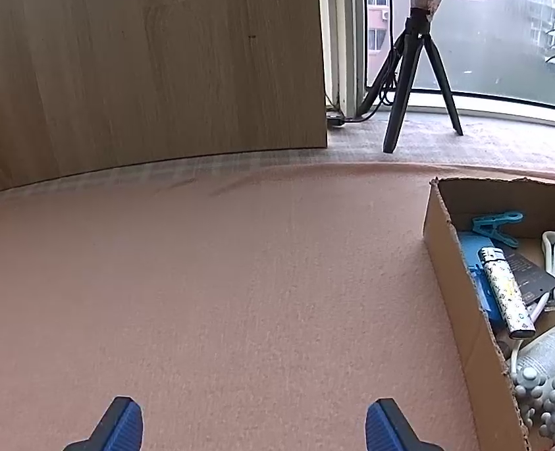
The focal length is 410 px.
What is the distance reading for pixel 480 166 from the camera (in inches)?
18.57

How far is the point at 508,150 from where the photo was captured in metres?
0.528

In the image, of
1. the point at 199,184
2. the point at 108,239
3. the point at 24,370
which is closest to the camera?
the point at 24,370

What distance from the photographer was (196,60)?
471mm

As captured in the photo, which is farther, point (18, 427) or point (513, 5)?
point (513, 5)

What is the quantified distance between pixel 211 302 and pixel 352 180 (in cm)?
22.1

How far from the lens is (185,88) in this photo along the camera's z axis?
489 millimetres

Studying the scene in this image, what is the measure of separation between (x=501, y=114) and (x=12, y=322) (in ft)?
2.477

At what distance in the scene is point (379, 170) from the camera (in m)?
0.469

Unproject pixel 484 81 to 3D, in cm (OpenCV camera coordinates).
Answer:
(35.6, -26.4, 61.4)

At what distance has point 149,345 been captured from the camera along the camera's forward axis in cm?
29.7

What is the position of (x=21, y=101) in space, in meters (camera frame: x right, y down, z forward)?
(-0.356, -0.195, 0.480)

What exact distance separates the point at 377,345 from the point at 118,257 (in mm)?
259

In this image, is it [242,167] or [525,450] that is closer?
[525,450]

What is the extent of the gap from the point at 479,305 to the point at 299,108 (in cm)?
35.0

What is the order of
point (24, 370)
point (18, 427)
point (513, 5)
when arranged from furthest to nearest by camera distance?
point (513, 5)
point (24, 370)
point (18, 427)

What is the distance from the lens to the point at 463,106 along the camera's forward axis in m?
0.614

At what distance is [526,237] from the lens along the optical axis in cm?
36.2

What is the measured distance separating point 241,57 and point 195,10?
3.30 inches

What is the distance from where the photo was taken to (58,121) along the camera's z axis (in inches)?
19.67

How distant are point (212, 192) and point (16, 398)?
296 millimetres

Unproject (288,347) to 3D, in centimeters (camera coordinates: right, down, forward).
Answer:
(0.9, 8.9, 28.8)

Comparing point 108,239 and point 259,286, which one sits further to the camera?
point 108,239
